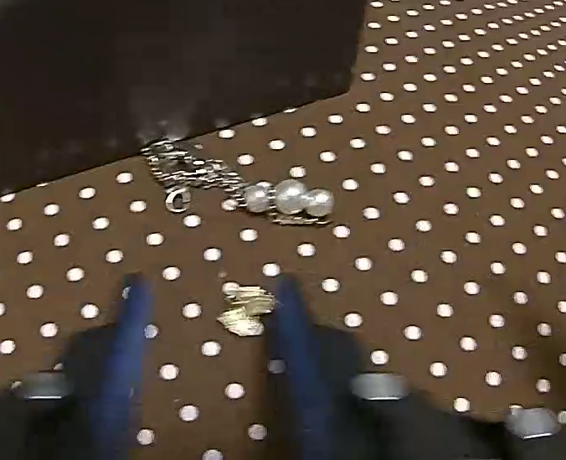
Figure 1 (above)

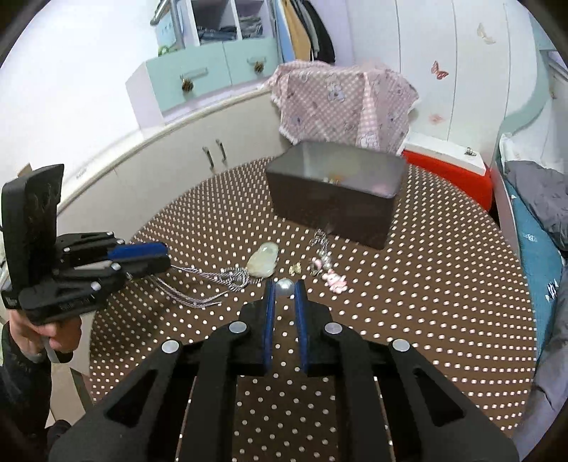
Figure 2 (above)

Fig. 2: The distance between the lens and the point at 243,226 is 272 millimeters.
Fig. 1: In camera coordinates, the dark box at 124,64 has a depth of 122 millimeters.
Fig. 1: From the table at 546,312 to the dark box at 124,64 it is 137 millimeters.
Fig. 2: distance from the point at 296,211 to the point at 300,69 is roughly 1007 millimeters
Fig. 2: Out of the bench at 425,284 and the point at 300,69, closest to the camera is the bench at 425,284.
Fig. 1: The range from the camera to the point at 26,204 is 137 millimeters.
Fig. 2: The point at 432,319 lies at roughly 147 millimeters from the camera.
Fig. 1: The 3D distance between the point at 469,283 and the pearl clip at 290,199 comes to 57 millimeters.
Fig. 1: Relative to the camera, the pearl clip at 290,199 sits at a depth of 141 millimeters.
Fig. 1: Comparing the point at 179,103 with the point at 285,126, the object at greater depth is the point at 285,126.
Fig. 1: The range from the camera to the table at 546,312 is 137 millimeters.
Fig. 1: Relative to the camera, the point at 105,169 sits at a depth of 148 millimeters.
